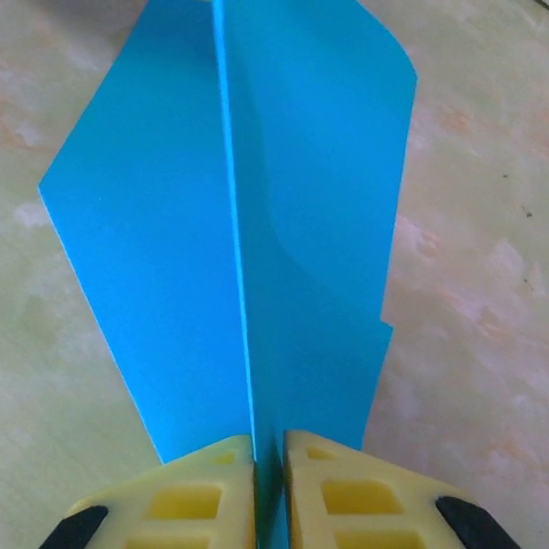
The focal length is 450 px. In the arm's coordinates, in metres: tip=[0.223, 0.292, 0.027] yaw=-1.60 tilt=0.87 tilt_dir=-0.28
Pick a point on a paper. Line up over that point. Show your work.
Paper: at (180, 255)
Where the gripper would land: (271, 453)
Error right in the image ≈ -0.019 m
Error up in the image ≈ 0.049 m
Image right, in the arm's axes = (cos(yaw), sin(yaw)) = (cos(-1.60), sin(-1.60)) = (-0.029, -1.000)
Image up, in the arm's axes = (-sin(yaw), cos(yaw)) = (1.000, -0.029)
Move = error right × image right + error up × image up = -0.019 × (-0.029, -1.000) + 0.049 × (1.000, -0.029) = (0.050, 0.018) m
New position = tip + move = (0.223, 0.292) + (0.050, 0.018) = (0.273, 0.310) m
Distance to move = √(0.050² + 0.018²) = 0.053 m
Lined up before the move (within 0.02 m)? 0.053 ≥ 0.02, so no
